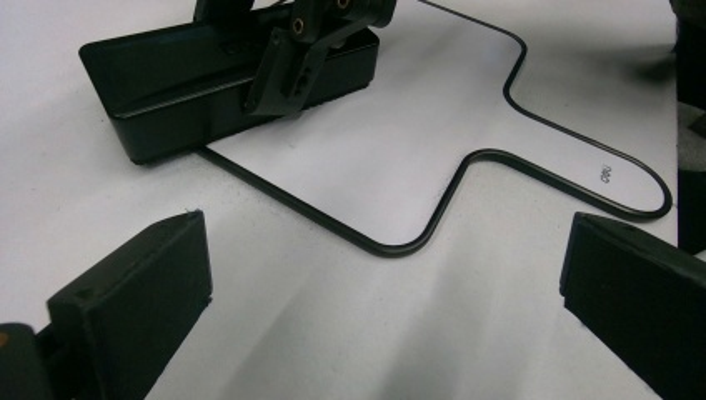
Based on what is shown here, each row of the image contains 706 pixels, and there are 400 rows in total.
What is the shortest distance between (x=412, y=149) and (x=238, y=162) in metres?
0.08

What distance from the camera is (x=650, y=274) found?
0.212ft

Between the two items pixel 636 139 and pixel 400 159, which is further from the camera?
pixel 636 139

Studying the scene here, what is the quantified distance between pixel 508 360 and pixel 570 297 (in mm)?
55

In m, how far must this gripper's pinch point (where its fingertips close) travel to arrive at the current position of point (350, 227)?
0.03

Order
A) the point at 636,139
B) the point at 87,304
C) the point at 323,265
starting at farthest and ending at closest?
the point at 636,139 > the point at 323,265 > the point at 87,304

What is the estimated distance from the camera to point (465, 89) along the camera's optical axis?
210 mm

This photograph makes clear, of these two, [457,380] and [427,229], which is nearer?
[457,380]

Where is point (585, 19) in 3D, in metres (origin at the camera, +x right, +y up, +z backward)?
(0.188, 0.147, -0.290)

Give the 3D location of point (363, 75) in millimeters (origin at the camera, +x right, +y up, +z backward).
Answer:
(6, 65, -189)

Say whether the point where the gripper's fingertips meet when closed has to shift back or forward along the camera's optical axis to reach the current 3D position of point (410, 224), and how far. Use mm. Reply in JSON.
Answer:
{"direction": "forward", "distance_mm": 38}

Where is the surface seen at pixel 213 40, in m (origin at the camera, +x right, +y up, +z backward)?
(-0.061, 0.070, -0.159)

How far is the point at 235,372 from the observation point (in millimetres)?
114

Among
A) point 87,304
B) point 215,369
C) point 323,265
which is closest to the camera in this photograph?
point 87,304

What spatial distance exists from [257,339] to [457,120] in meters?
0.14

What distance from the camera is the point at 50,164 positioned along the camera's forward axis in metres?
0.15

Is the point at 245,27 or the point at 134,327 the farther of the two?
the point at 245,27

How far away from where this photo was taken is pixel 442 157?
0.576 feet

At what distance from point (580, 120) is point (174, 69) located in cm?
21.6

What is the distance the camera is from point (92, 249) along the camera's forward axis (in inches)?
5.25

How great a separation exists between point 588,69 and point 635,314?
23.5 cm

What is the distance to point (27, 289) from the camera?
0.402 feet

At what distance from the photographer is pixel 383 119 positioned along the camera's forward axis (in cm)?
18.7

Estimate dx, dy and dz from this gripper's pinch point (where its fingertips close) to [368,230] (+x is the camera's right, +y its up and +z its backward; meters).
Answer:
(-0.003, -0.005, -0.034)

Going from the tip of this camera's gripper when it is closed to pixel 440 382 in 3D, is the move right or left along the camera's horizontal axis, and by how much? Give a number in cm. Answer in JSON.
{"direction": "right", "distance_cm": 1.9}

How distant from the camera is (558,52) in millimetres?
253

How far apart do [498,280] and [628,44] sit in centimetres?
25.1
